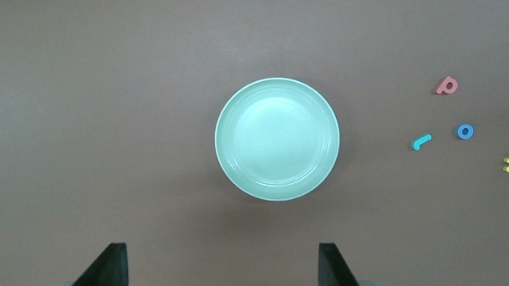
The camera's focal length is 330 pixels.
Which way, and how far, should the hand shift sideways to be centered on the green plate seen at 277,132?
65mm to the right

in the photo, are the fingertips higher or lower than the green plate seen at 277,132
lower

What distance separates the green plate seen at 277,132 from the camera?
approximately 533mm

